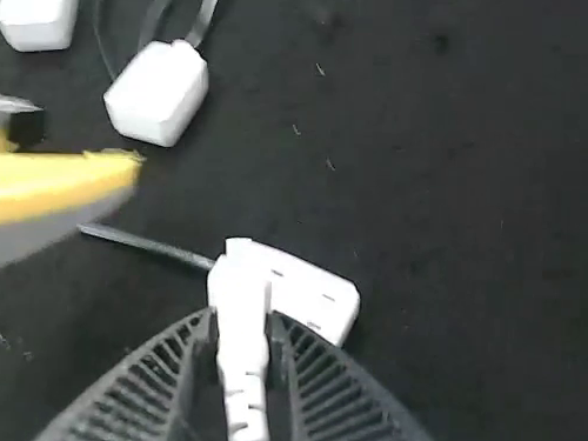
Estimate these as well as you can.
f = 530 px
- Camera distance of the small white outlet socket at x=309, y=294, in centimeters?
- 19.0 centimeters.
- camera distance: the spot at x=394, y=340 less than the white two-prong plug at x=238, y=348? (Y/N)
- N.
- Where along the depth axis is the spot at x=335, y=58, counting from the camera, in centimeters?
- 26.3 centimeters.
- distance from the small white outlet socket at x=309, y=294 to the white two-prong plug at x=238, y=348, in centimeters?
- 7.4 centimeters.
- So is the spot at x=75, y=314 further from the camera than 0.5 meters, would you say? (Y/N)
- N.
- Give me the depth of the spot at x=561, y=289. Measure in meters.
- 0.212 meters.
